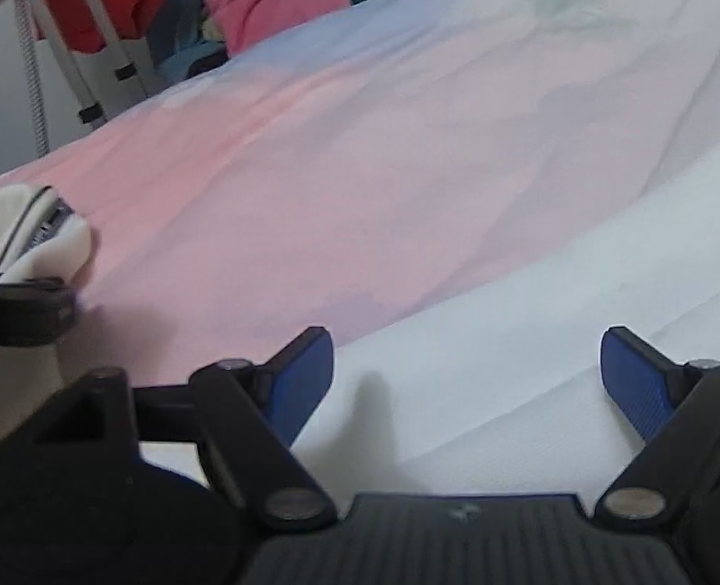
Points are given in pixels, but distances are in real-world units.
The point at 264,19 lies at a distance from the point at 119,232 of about 92.3 centimetres.
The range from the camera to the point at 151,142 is 45.7 centimetres.
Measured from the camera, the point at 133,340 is 30.7 centimetres away.
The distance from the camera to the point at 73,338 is 32.9 centimetres.
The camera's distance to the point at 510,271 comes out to 24.7 centimetres.
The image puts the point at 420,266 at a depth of 27.0 centimetres.
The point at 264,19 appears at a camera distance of 114.2 centimetres.
